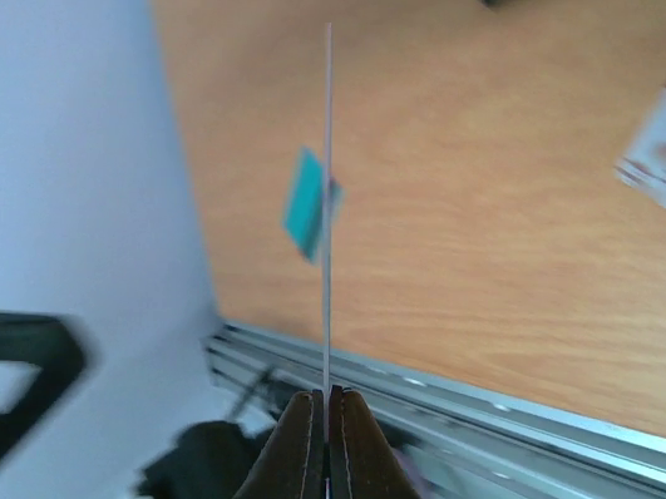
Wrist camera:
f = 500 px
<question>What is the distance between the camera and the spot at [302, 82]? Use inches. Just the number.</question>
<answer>14.0</answer>
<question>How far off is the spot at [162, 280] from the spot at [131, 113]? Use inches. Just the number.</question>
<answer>8.8</answer>
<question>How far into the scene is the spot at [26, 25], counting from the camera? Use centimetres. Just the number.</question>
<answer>57.1</answer>
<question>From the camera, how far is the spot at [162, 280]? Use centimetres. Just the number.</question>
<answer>65.6</answer>
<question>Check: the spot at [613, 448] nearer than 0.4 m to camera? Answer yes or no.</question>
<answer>Yes.</answer>
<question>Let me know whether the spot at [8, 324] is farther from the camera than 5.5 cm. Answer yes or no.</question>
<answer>Yes.</answer>
